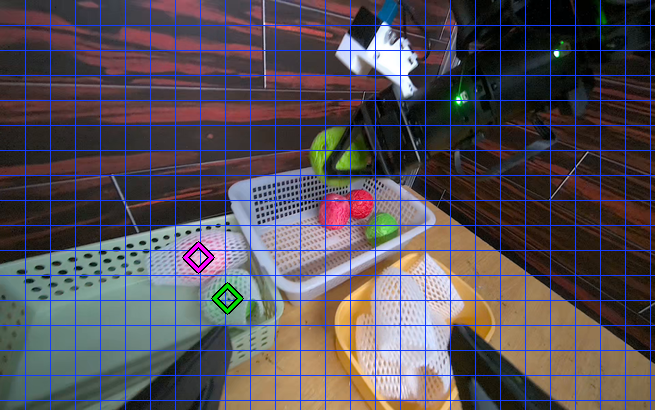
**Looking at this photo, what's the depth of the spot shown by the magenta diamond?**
13 in

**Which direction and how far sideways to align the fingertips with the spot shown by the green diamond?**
left 6 in

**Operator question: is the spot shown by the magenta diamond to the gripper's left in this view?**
yes

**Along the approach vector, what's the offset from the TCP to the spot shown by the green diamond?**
6 in

